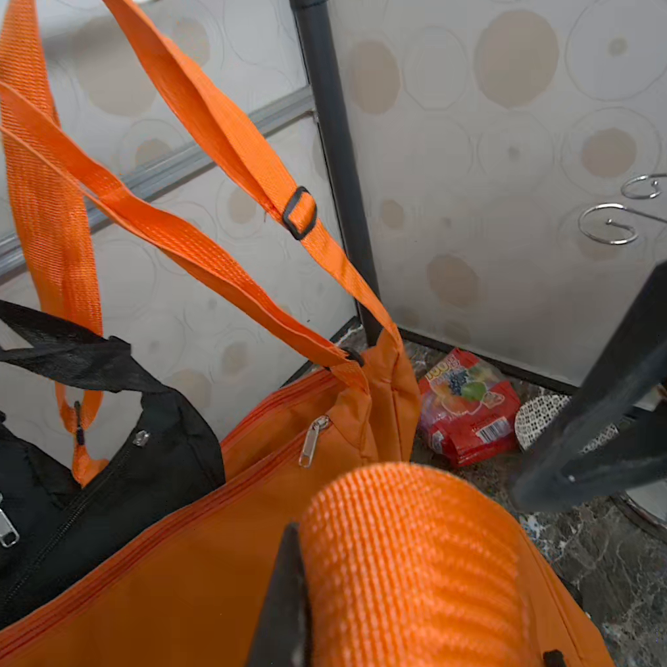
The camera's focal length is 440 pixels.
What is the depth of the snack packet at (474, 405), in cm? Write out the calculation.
Physical size ≈ 14.9 cm
Opposite edges: (434, 449), (502, 376)
Size in the image = √((502 - 434)² + (449 - 376)²) = 100 px
Distance from the camera = focal length × physical size / size in the image = 440 × 14.9 / 100 = 65.6 cm
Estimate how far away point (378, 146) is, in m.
0.77
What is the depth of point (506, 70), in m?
0.57
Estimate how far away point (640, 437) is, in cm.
13.9
